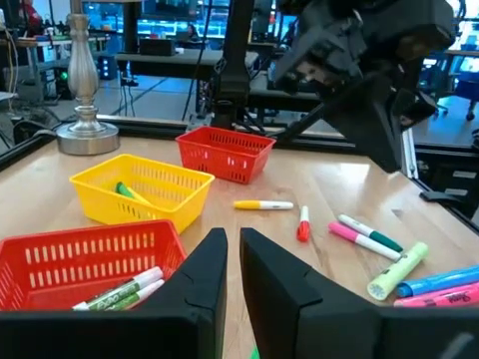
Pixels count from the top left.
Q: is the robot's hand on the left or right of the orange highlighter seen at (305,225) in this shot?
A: left
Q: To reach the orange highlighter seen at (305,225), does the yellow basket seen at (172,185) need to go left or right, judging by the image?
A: right
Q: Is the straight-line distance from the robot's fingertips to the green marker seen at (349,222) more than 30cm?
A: yep
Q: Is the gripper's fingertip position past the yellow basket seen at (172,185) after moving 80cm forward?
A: yep
